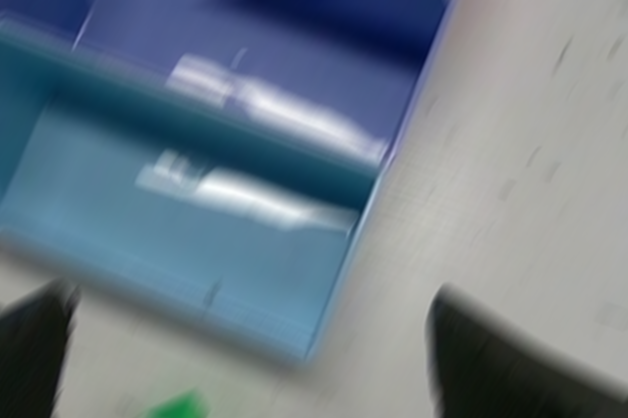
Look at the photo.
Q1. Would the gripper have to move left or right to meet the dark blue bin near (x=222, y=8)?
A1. Left

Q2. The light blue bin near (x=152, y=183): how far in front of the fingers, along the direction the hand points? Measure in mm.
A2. 136 mm

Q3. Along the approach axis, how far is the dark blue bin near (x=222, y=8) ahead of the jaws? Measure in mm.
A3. 206 mm

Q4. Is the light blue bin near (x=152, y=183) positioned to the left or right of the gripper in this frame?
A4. Left

